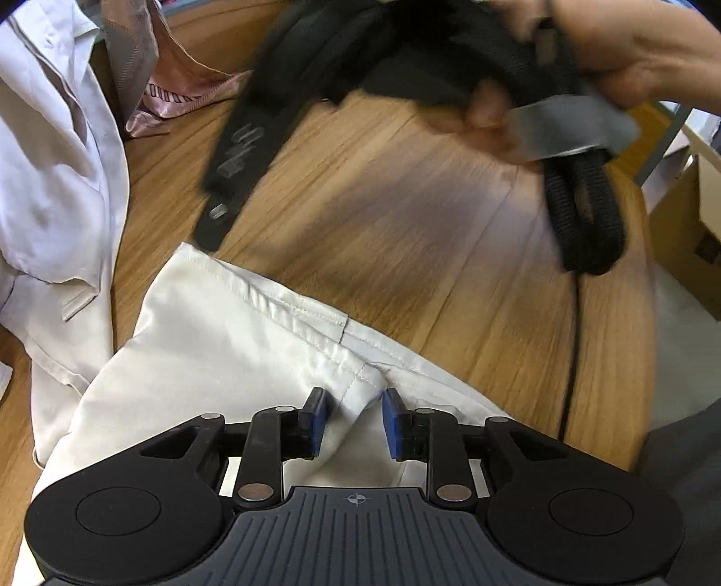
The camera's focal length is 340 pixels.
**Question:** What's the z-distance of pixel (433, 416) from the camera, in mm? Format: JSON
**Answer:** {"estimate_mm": 100}

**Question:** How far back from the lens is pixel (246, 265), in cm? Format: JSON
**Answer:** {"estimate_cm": 21.1}

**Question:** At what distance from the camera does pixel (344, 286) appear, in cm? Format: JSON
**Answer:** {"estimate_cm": 21.3}

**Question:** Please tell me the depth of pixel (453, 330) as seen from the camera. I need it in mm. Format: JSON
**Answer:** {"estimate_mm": 205}

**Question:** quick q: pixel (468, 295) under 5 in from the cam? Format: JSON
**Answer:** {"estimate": false}

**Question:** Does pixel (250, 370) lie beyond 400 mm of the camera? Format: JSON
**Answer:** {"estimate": false}

